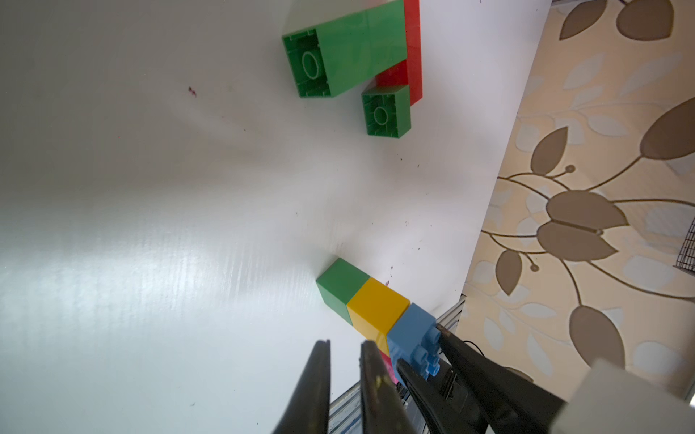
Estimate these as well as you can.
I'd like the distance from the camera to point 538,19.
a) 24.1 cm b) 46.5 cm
b

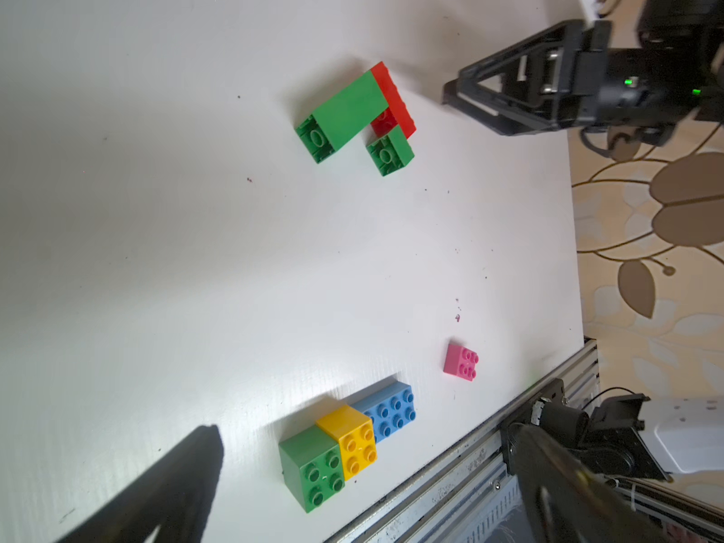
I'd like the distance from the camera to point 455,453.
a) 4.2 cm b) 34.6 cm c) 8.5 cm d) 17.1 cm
b

